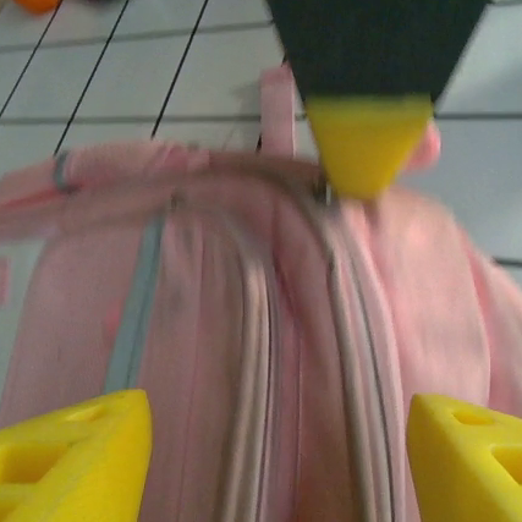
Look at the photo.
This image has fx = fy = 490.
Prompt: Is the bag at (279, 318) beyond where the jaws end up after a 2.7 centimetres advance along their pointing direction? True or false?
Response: True.

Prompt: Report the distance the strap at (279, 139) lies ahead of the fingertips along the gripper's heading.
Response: Estimated 277 millimetres.

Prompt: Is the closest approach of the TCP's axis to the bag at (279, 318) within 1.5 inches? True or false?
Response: True.

